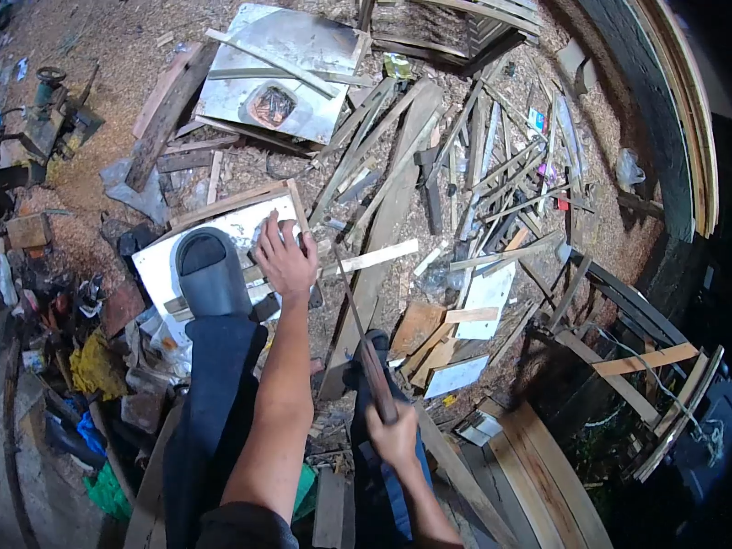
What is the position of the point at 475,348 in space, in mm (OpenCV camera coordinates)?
(497, 326, 1172)

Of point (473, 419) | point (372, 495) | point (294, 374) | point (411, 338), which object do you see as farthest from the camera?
point (473, 419)

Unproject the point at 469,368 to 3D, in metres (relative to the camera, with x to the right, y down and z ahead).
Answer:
(0.487, 0.426, 1.191)

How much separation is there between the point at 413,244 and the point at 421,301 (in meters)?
0.506

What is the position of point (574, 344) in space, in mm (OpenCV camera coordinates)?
(895, 287, 928)

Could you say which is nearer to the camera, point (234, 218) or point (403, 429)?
point (403, 429)

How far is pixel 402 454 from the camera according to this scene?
1.072 feet

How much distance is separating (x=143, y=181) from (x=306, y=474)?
4.916 feet

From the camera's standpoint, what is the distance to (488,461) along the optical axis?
4.308ft

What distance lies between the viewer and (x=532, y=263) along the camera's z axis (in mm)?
1044

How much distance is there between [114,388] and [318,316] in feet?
2.749

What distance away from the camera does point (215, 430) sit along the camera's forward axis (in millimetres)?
231

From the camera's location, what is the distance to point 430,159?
775 millimetres

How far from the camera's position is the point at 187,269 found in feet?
1.320

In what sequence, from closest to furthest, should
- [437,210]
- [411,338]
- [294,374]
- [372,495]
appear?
1. [294,374]
2. [372,495]
3. [437,210]
4. [411,338]

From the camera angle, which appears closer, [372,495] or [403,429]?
[403,429]

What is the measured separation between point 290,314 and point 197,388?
0.184 m

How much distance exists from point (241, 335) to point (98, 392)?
94.5 cm

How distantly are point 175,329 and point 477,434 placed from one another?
158.7cm

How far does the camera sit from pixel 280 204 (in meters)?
0.464

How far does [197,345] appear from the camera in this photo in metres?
0.316

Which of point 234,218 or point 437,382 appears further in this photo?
point 437,382

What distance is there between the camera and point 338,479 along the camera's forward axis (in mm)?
1235
